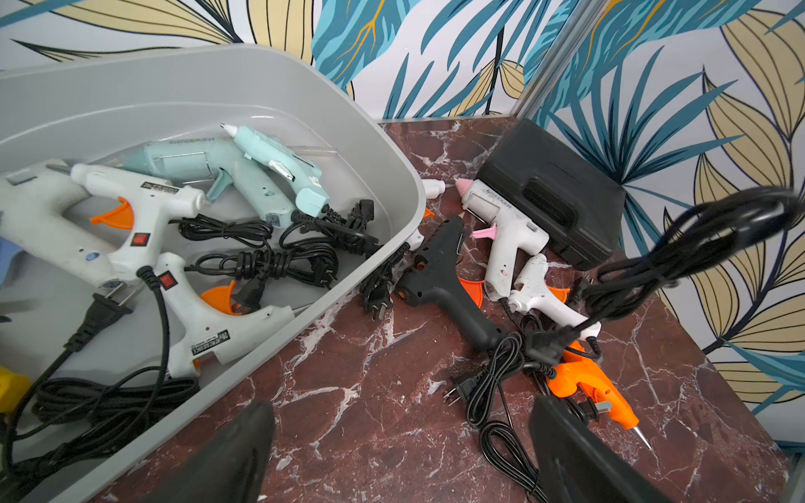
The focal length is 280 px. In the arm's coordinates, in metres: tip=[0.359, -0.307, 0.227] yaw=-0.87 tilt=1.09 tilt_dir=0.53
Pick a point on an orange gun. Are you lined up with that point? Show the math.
Orange gun: pixel (580, 371)
Spot straight below the gripper: (330, 438)
Error right in the picture ≈ 0.264 m
Error up in the picture ≈ 0.062 m
Picture right, in the arm's axes = (cos(yaw), sin(yaw)) = (cos(-0.87), sin(-0.87)) = (0.645, -0.764)
Picture up, in the arm's axes = (-sin(yaw), cos(yaw)) = (0.764, 0.645)
Move = error right × picture right + error up × picture up = 0.264 × (0.645, -0.764) + 0.062 × (0.764, 0.645) = (0.218, -0.162) m
New position = tip + move = (0.359, -0.307) + (0.218, -0.162) = (0.577, -0.469) m
Distance to move = √(0.218² + (-0.162)²) = 0.272 m
Lined up (within 0.02 m)? 0.272 ≥ 0.02, so no
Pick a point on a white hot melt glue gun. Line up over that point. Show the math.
White hot melt glue gun: pixel (219, 334)
Spot straight below the gripper: (330, 438)
Error right in the picture ≈ -0.112 m
Error up in the picture ≈ 0.071 m
Picture right, in the arm's axes = (cos(yaw), sin(yaw)) = (cos(-0.87), sin(-0.87)) = (0.645, -0.764)
Picture up, in the arm's axes = (-sin(yaw), cos(yaw)) = (0.764, 0.645)
Move = error right × picture right + error up × picture up = -0.112 × (0.645, -0.764) + 0.071 × (0.764, 0.645) = (-0.018, 0.131) m
New position = tip + move = (0.359, -0.307) + (-0.018, 0.131) = (0.341, -0.176) m
Distance to move = √((-0.018)² + 0.131²) = 0.132 m
Lined up already (within 0.02 m)? 0.132 ≥ 0.02, so no
